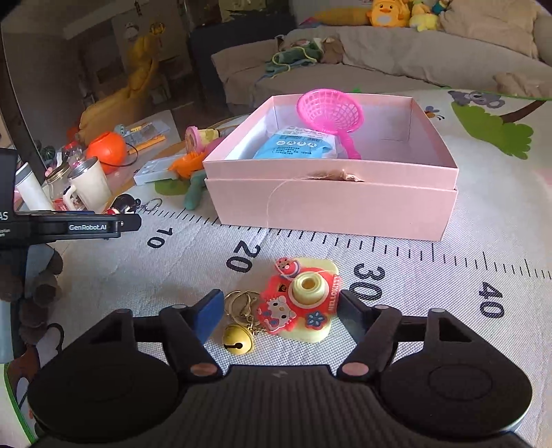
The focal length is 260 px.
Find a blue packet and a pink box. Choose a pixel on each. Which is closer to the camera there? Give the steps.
Blue packet: at (297, 146), depth ≈ 24.3 cm
Pink box: at (331, 203), depth ≈ 18.8 cm
Depths: 18.8 < 24.3
Closer: pink box
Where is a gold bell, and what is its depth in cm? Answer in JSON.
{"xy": [236, 339], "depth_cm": 12.8}
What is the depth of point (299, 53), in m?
1.268
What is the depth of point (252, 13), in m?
1.724
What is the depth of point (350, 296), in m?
0.112
